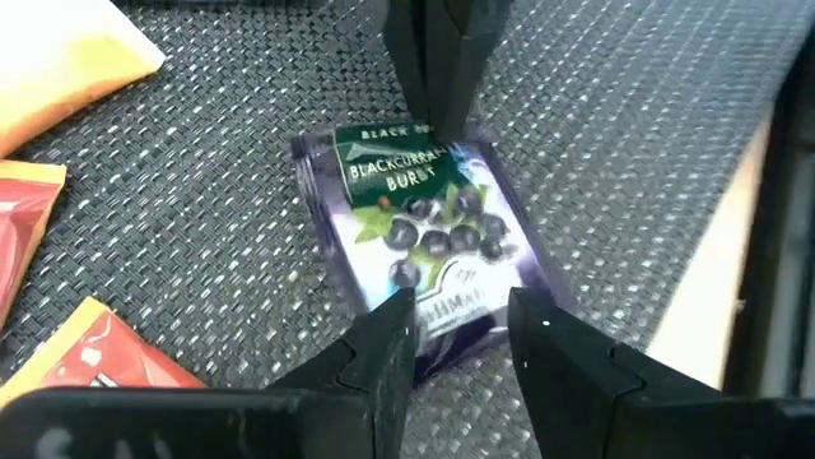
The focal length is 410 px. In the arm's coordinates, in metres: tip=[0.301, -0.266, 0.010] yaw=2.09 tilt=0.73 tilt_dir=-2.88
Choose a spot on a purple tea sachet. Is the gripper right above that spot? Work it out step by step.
Purple tea sachet: at (420, 242)
Where the gripper would land: (446, 308)
Gap right in the picture ~ -0.007 m
Gap up in the picture ~ 0.018 m
Picture right, in the arm's axes = (cos(yaw), sin(yaw)) = (cos(2.09), sin(2.09)) = (-0.496, 0.868)
Picture up, in the arm's axes = (-sin(yaw), cos(yaw)) = (-0.868, -0.496)
Move = gap right * picture right + gap up * picture up = -0.007 * (-0.496, 0.868) + 0.018 * (-0.868, -0.496) = (-0.012, -0.015) m
Goal = tip + move = (0.301, -0.266) + (-0.012, -0.015) = (0.289, -0.281) m
Distance to move = sqrt((-0.012)**2 + (-0.015)**2) = 0.019 m
Lined up (within 0.02 m)? 0.019 < 0.02, so yes
